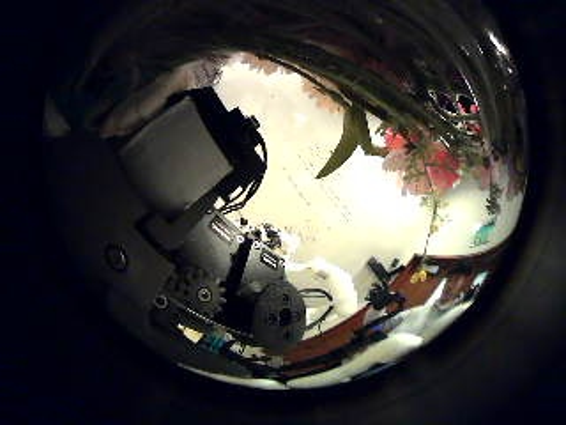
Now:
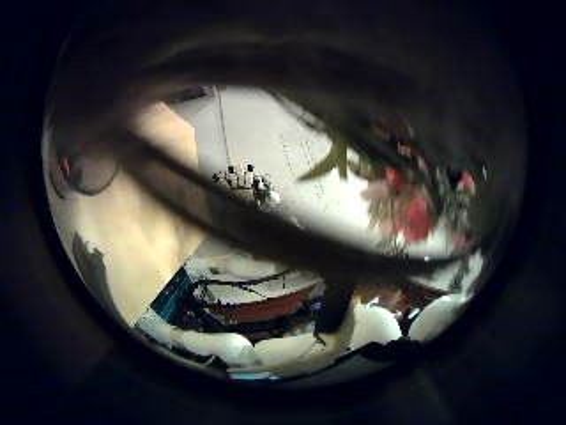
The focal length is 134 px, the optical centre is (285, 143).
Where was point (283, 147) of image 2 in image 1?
[289, 178]
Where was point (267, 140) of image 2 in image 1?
[270, 176]
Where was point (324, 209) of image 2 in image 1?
[355, 226]
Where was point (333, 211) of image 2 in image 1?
[365, 224]
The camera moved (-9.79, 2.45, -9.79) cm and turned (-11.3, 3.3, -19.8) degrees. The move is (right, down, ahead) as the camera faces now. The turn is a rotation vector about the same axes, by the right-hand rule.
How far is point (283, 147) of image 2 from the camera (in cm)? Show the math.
In image 1: (289, 178)
Lens distortion: small
With the camera's turn undone = (289, 178) rotated by (11.3, -3.3, 19.8) degrees = (274, 149)
Disparity in x = 274 - 283 = -9 px, too small to triangulate
Estimated depth: about 147.7 cm
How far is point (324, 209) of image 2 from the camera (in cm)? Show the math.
In image 1: (355, 226)
Lens distortion: too large to triangulate
Estimated depth: about 136.9 cm
